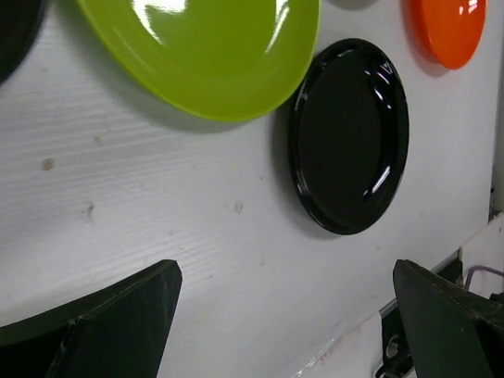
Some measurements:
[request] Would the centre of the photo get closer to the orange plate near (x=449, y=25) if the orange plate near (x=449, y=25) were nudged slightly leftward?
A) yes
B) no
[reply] A)
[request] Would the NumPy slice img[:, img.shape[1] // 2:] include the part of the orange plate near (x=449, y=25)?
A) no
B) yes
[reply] B)
